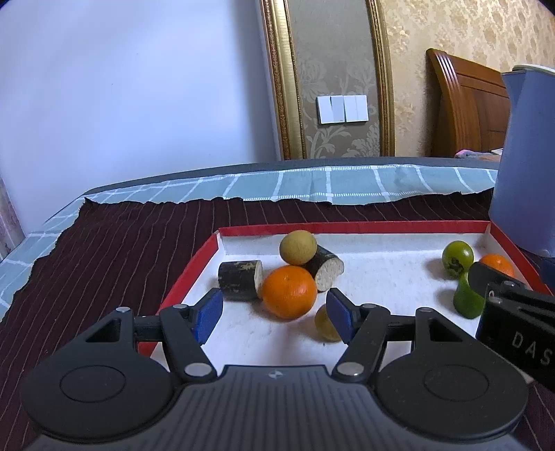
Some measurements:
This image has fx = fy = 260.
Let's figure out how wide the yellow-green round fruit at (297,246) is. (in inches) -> ~1.2 inches
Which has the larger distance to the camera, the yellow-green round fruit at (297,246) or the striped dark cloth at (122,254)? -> The striped dark cloth
